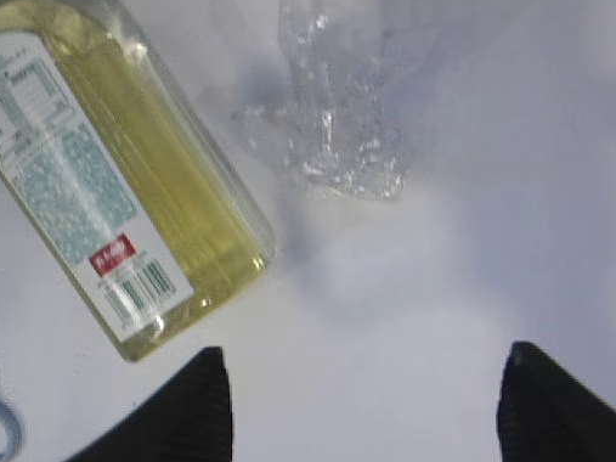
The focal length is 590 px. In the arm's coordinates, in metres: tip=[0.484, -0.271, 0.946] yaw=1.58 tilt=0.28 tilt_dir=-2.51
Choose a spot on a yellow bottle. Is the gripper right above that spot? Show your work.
Yellow bottle: at (158, 235)
Going straight down, the gripper lands at: (410, 227)
Gap right in the picture ≈ -0.090 m
Gap up in the picture ≈ 0.006 m
Picture right, in the arm's axes = (cos(yaw), sin(yaw)) = (cos(1.58), sin(1.58)) = (-0.009, 1.000)
Picture up, in the arm's axes = (-sin(yaw), cos(yaw)) = (-1.000, -0.009)
Move = gap right * picture right + gap up * picture up = -0.090 * (-0.009, 1.000) + 0.006 * (-1.000, -0.009) = (-0.005, -0.090) m
Goal = tip + move = (0.484, -0.271) + (-0.005, -0.090) = (0.479, -0.361) m
Length of the move = sqrt((-0.005)^2 + (-0.090)^2) = 0.090 m
Lined up (within 0.02 m)? 0.090 >= 0.02, so no
